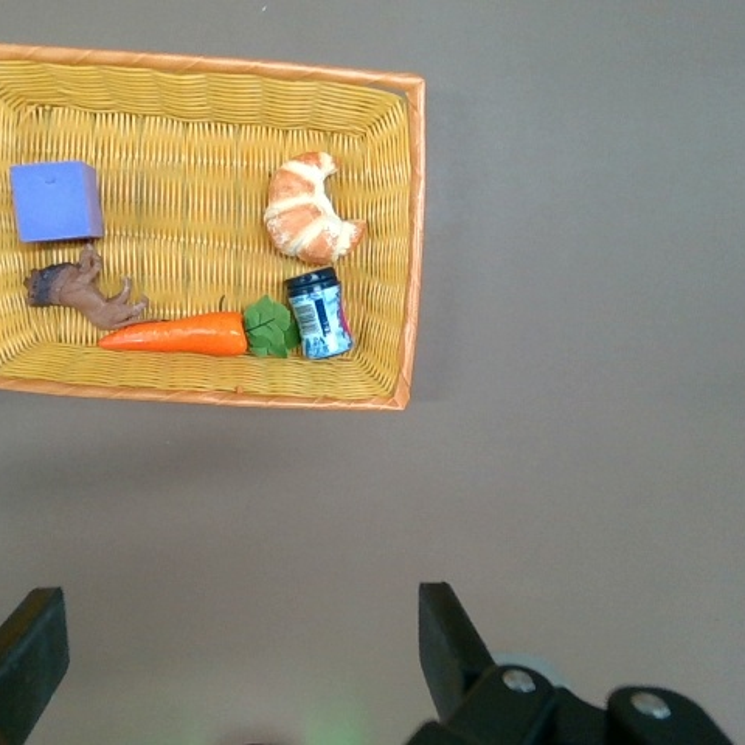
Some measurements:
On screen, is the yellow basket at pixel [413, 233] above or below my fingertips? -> Above.
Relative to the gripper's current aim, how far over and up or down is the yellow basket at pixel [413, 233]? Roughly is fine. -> Right 13 centimeters, then up 14 centimeters.
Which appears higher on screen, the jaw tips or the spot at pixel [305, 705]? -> The jaw tips.
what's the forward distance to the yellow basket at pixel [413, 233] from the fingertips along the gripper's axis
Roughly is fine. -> 37 centimeters.
